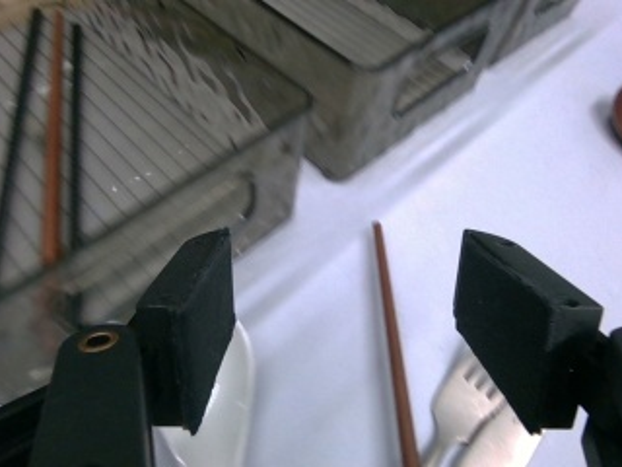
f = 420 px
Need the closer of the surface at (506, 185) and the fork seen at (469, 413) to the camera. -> the fork seen at (469, 413)
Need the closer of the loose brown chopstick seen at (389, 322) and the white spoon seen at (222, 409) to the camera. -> the white spoon
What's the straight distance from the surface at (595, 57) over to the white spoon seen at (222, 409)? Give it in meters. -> 0.392 m
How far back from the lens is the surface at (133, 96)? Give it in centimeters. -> 25.8 cm
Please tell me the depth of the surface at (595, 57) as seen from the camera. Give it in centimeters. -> 34.8 cm
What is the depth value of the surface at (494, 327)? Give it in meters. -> 0.085 m
